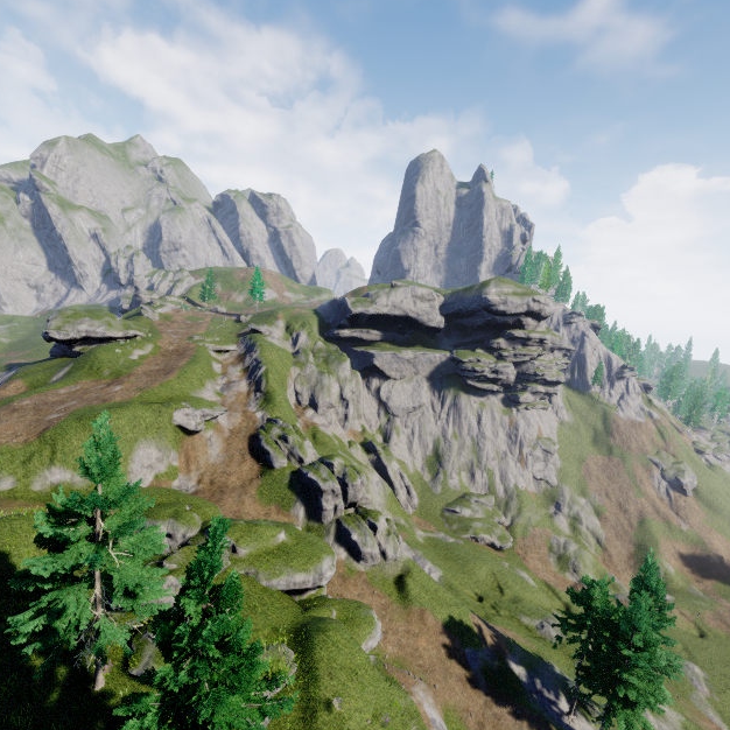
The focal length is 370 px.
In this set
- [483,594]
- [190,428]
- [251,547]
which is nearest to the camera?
[251,547]

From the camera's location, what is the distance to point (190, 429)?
41803mm

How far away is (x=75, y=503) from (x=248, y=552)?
13.3 m

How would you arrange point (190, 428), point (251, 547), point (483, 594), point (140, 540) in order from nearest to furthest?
point (140, 540), point (251, 547), point (190, 428), point (483, 594)

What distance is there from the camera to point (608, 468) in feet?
252

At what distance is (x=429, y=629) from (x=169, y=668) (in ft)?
95.0

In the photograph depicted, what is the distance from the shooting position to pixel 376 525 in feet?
125

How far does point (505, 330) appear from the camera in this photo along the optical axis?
75.7m

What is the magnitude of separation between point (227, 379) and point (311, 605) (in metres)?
39.4

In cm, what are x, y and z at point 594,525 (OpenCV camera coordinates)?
(4180, 2928, 6750)

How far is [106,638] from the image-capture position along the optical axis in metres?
16.0

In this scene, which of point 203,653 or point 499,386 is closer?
point 203,653

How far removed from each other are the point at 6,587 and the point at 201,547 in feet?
63.8

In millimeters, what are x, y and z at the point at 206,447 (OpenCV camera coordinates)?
(-18205, 9529, 43122)

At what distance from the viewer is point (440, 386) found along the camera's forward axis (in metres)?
76.4

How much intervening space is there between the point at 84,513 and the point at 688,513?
9544 centimetres

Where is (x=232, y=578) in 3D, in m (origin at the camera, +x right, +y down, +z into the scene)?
(-3.97, 6.44, 11.20)

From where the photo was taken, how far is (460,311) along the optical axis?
77696 mm

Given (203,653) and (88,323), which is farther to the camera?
(88,323)

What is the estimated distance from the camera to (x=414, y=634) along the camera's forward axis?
105 ft

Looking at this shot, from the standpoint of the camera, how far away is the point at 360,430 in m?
68.1

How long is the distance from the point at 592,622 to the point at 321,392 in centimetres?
4658

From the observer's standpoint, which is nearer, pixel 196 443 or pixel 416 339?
pixel 196 443
